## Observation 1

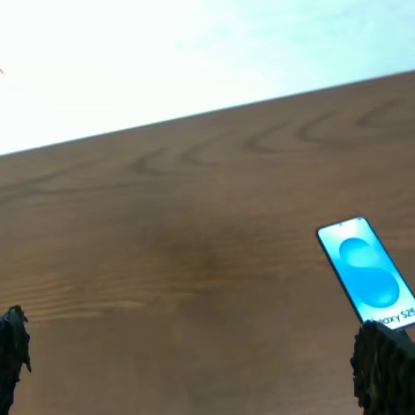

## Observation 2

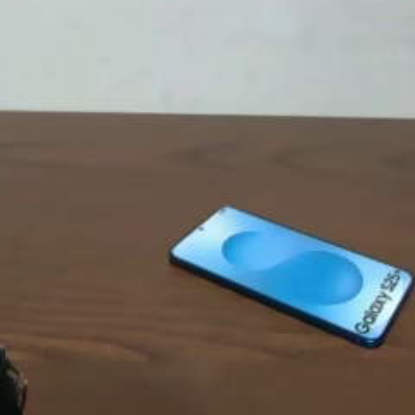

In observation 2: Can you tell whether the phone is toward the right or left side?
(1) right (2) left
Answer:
(1) right
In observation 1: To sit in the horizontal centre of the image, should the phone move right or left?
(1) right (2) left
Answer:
(2) left
